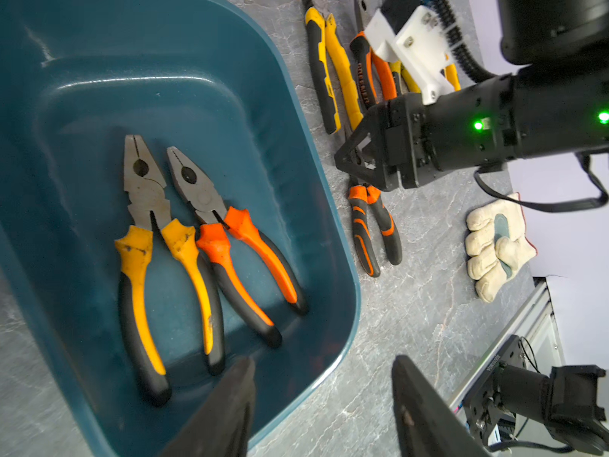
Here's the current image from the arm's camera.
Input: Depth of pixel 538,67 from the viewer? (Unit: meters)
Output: It's about 0.136 m away.
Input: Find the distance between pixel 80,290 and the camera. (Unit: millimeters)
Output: I'd estimate 163 mm.
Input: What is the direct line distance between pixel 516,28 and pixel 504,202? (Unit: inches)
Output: They're about 17.8 in apart.
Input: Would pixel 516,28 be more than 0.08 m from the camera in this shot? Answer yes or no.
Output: Yes
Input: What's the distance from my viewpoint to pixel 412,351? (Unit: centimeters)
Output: About 31.2 cm from the camera.
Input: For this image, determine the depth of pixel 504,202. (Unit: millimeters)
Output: Roughly 477 mm from the viewpoint.
